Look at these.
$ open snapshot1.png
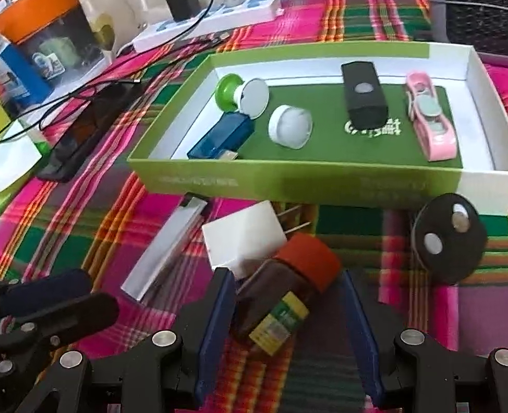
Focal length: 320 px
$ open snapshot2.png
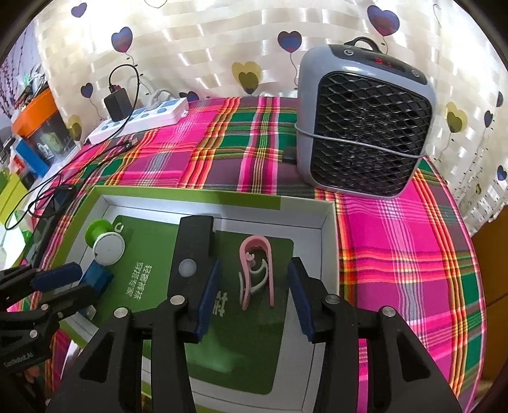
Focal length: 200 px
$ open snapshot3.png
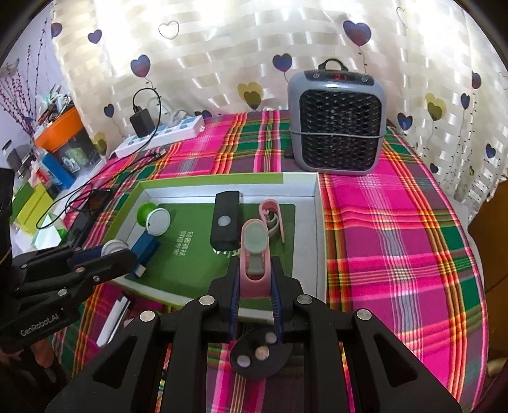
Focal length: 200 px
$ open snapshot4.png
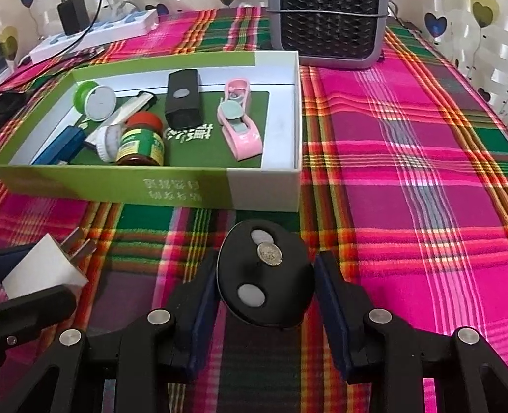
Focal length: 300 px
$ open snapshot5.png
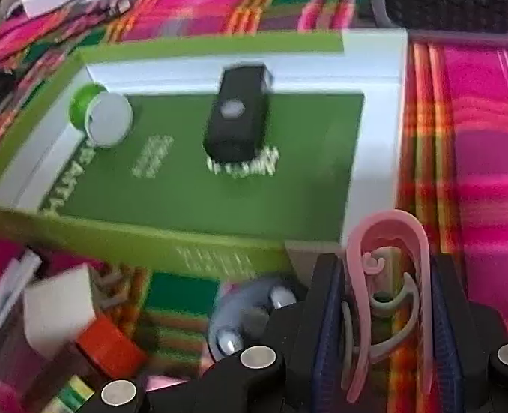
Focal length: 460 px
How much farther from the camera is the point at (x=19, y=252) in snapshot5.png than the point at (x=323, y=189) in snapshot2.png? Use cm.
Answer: 8.0
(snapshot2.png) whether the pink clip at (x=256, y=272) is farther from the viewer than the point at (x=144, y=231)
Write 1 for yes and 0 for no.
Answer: 0
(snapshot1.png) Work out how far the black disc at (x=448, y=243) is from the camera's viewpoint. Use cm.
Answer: 12.6
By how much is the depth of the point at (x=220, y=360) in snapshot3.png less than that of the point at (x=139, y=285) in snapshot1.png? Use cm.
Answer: 5.0
